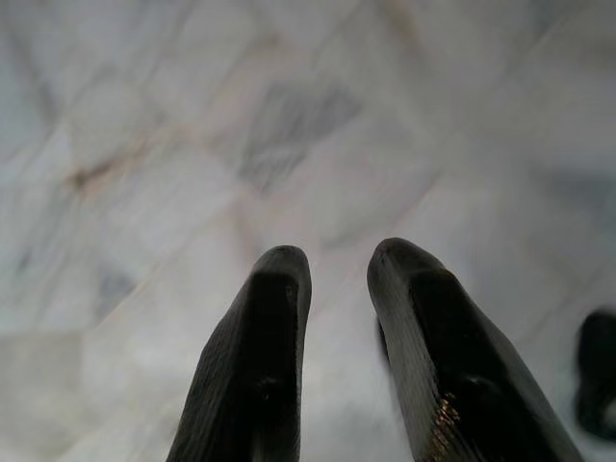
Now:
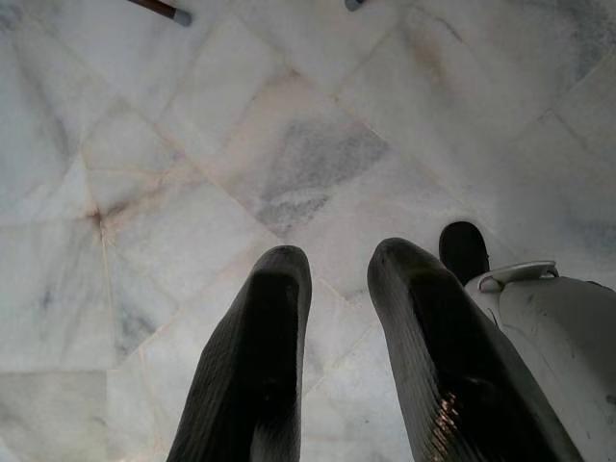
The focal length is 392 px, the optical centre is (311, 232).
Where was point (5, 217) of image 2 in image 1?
out of view
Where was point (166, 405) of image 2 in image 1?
[142, 366]
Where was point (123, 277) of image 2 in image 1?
[103, 238]
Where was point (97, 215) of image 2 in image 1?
[79, 177]
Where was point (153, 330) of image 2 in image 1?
[130, 291]
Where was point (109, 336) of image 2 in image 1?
[86, 297]
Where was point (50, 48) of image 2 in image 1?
[39, 18]
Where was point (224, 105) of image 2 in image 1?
[208, 68]
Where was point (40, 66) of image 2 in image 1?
[29, 35]
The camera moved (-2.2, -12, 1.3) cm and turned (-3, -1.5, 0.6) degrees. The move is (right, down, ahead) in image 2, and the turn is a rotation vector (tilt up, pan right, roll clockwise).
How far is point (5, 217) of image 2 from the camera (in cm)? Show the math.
Match in image 1: out of view, so can't triangulate
Depth ~ 88.7 cm
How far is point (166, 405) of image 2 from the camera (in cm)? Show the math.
Match in image 1: (142, 366)
Lens distortion: small
Without the rotation = (142, 366) rotated by (3, 1.5, -0.6) degrees = (158, 344)
Shift in y = 344 - 405 = -61 px
Pixels from centre = 344 - 232 = 112 px
Depth = (focal length * move down - pixels from centre * move ahead) / shift = (392 * (-12) - 112 * 1.3) / (-61) = (-4704 - 145.6) / (-61) = -4849.6 / (-61) = 79.5 cm
